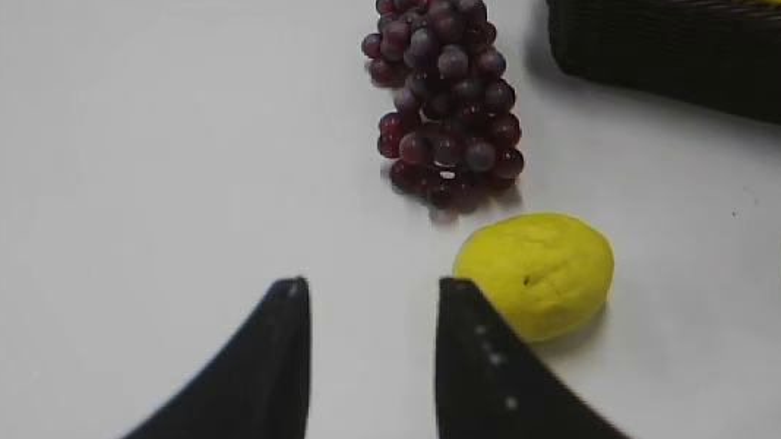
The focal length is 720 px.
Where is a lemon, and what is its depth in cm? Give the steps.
Position in the image: (536, 274)
Edge pixels: (494, 223), (595, 318)
Size in the image = sqrt((595 - 494)^2 + (318 - 223)^2) = 139 px
Real size ≈ 6.1 cm
Depth = focal length * real size / size in the image = 720 * 6.1 / 139 = 31.6 cm
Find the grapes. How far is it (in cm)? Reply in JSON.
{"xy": [445, 110], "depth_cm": 40.0}
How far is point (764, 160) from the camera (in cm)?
42.3
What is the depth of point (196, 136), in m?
0.452
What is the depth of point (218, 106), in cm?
46.9
